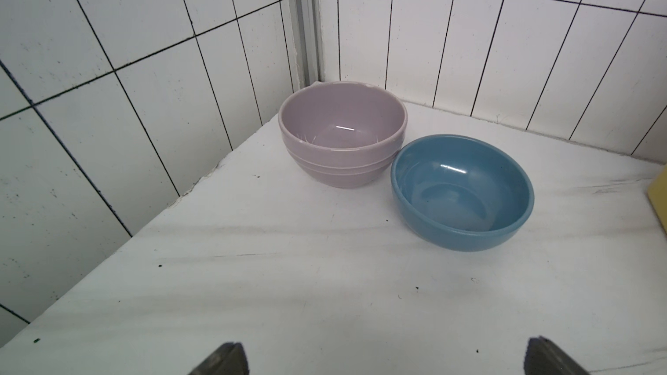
> What's the approach distance from the fingertips to the blue bowl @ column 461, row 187 in centimeters? Format: JSON
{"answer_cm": 17.9}
> Where is the blue bowl left-right relative to the gripper fingers, and how far in centimeters? Format: JSON Positive means right.
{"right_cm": 7.9}
